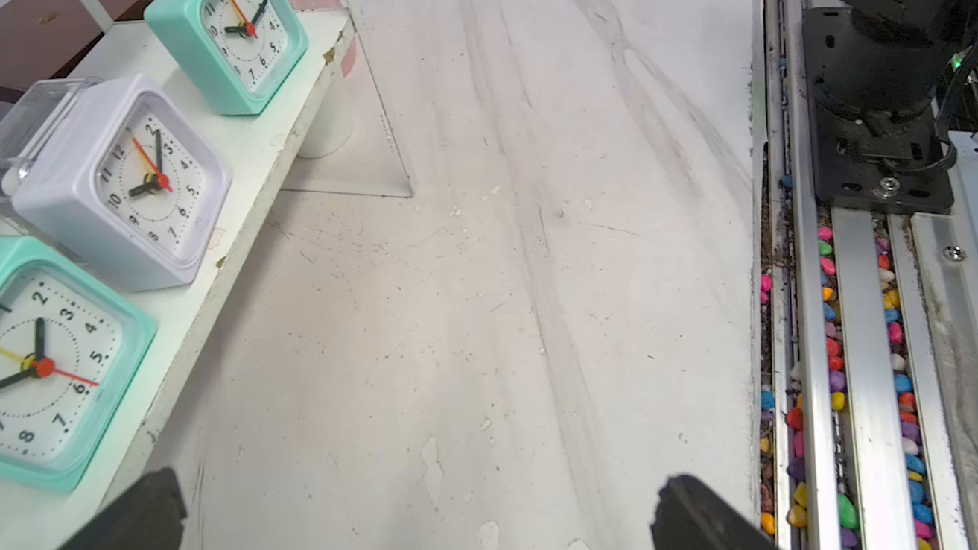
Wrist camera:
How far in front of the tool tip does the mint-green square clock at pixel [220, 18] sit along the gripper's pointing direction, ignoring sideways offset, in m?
approx. 0.194 m
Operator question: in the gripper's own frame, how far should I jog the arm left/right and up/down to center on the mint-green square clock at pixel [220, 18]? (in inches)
left by 3.9 in, up by 2.3 in
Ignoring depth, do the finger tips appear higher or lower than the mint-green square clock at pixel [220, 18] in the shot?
lower
